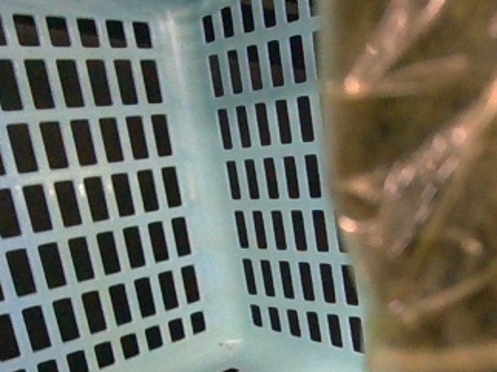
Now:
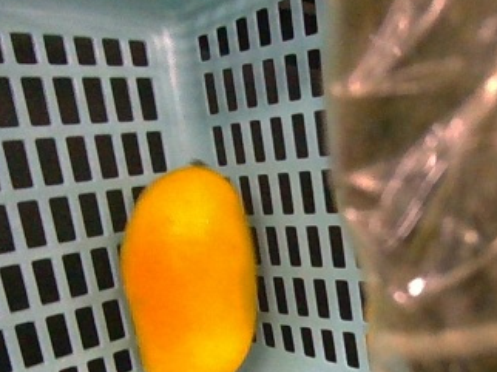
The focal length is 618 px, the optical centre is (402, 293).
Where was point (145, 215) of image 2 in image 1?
moved
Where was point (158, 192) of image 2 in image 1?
moved
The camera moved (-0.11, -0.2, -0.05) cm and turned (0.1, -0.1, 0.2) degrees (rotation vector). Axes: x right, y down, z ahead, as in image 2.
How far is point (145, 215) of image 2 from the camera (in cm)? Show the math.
In image 1: it moved, so can't triangulate
Estimated depth ≈ 28.2 cm
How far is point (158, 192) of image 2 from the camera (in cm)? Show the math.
In image 1: it moved, so can't triangulate
Estimated depth ≈ 28.7 cm
